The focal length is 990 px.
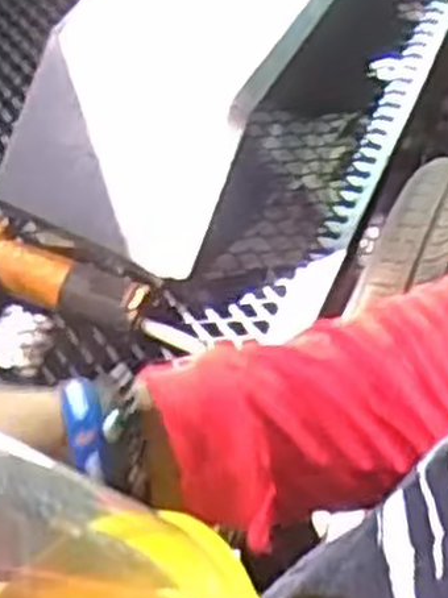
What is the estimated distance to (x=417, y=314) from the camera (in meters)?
0.466

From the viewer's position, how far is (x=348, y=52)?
4.464 ft

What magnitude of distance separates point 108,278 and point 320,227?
26.6cm

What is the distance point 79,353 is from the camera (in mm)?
1090

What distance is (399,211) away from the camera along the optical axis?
111.2 cm

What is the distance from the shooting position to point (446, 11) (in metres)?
1.426

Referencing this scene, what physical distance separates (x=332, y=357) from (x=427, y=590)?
0.165 metres

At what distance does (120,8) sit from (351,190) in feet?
1.222

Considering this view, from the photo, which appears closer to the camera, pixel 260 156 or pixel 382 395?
pixel 382 395

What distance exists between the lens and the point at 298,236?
1.191 meters

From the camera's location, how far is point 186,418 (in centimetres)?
42.2

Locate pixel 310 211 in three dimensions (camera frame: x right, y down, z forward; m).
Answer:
(0.106, -0.109, 1.210)

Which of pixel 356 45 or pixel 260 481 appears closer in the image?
pixel 260 481

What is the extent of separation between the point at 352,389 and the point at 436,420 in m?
0.039

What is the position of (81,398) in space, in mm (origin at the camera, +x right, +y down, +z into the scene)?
(-60, 41, 423)

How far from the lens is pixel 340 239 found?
1.182 m

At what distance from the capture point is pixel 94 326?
1.079 m

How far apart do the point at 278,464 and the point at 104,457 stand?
0.254 ft

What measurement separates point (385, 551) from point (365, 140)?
1.000m

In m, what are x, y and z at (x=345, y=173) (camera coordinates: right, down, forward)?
(0.154, -0.160, 1.240)
